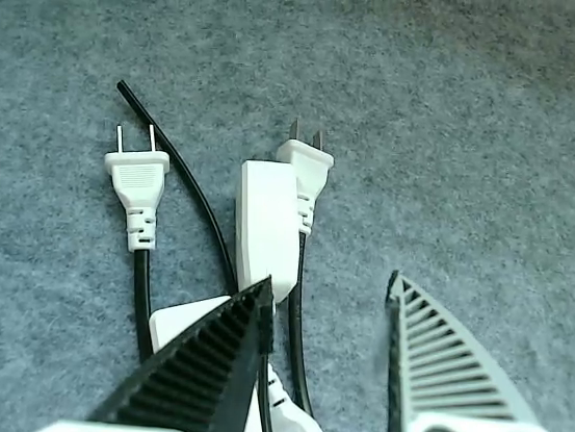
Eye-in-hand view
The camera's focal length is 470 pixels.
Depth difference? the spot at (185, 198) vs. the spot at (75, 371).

3.4 cm.

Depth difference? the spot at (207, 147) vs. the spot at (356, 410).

3.3 cm.

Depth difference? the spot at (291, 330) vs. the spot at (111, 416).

9.7 cm.

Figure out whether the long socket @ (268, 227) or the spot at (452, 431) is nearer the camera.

The spot at (452, 431).

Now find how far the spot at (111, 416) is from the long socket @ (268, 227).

9.6 cm.

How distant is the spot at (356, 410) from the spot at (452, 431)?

11.2 cm.

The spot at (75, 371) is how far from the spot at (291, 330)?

7.7 cm.

